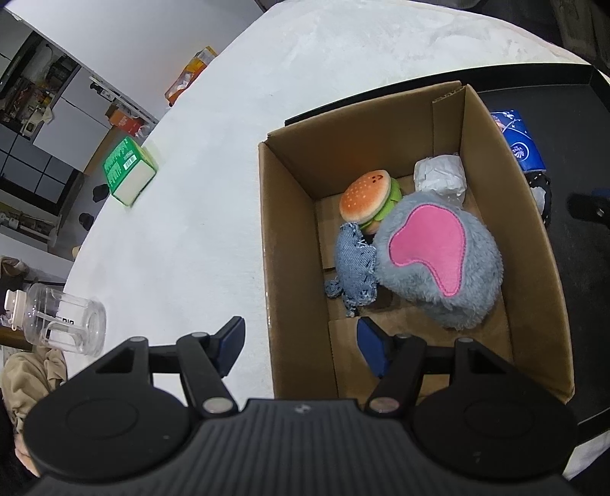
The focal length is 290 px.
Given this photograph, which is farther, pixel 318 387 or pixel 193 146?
pixel 193 146

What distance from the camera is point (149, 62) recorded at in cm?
96.5

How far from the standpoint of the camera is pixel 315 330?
0.180m

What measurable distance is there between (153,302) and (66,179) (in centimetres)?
293.5

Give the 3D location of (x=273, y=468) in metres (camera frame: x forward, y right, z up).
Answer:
(0.039, -0.005, -0.038)

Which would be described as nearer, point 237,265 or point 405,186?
point 405,186

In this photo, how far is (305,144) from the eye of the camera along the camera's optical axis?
18.1 centimetres

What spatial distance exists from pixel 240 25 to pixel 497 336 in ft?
5.352

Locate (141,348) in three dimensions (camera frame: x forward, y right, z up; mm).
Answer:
(78, -52, -31)

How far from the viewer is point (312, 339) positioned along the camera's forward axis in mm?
171

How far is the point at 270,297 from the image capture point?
14.1 centimetres

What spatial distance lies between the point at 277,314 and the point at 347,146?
0.121 meters

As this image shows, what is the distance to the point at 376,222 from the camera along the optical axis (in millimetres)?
179

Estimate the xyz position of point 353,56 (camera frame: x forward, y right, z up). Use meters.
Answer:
(0.304, 0.070, 0.261)

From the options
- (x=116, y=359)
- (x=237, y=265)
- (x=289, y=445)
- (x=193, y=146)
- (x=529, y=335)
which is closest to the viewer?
(x=289, y=445)

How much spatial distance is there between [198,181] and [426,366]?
365 mm

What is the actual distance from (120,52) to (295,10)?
0.999m

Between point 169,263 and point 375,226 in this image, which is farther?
point 169,263

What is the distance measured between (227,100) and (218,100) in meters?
0.029

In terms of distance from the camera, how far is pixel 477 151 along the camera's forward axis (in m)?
0.146

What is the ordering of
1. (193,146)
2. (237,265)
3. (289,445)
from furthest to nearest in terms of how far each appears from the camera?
(193,146), (237,265), (289,445)

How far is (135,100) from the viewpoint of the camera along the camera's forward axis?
3.433ft

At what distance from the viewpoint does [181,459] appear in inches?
1.52
